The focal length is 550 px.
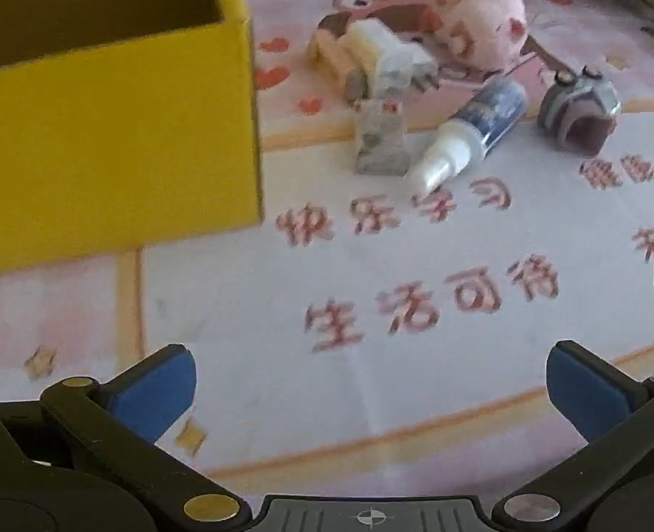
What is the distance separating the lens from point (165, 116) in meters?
0.221

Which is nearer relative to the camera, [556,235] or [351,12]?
[556,235]

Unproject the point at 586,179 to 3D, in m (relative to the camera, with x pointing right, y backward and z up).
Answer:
(0.168, -0.325, 0.054)

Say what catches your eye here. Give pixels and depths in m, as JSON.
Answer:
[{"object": "blue-and-white bottle", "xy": [472, 135], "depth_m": 0.301}, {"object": "pink plush pig", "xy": [479, 6], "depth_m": 0.361}, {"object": "grey-purple toy", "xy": [578, 113], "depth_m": 0.318}, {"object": "open yellow cardboard box", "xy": [36, 142], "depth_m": 0.210}]

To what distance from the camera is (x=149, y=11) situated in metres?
0.372

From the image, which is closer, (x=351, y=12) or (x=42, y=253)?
(x=42, y=253)

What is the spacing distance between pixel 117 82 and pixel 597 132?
0.963ft

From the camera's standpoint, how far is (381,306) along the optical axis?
26.2 cm

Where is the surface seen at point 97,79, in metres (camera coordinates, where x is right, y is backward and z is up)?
(-0.094, -0.197, 0.072)

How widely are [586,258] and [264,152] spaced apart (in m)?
0.201

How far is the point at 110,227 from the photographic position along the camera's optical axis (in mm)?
262

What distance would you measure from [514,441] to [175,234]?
19.3 cm

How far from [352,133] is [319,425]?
194 mm

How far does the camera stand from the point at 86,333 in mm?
246

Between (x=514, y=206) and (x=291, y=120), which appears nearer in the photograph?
(x=514, y=206)

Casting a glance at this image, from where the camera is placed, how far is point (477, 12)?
36.1cm

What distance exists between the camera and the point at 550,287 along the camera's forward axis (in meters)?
0.270

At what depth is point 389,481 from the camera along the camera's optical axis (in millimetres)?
209
